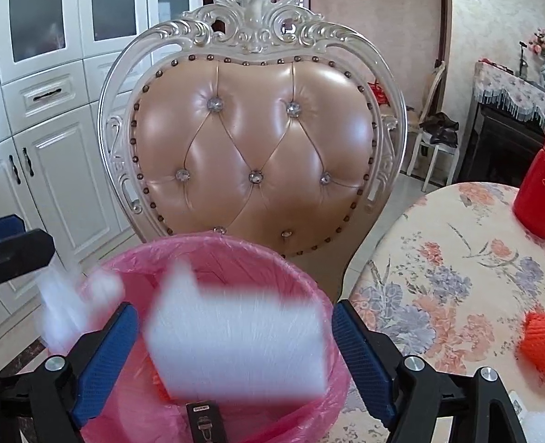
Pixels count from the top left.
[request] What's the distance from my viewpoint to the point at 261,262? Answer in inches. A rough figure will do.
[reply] 11 inches.
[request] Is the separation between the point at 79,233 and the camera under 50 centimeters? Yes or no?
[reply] No.
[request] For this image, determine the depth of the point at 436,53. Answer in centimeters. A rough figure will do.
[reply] 273 centimeters.
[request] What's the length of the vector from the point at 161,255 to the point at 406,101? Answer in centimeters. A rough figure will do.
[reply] 394 centimeters.
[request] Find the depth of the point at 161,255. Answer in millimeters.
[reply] 280 millimeters.
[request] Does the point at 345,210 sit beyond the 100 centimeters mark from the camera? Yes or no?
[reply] No.
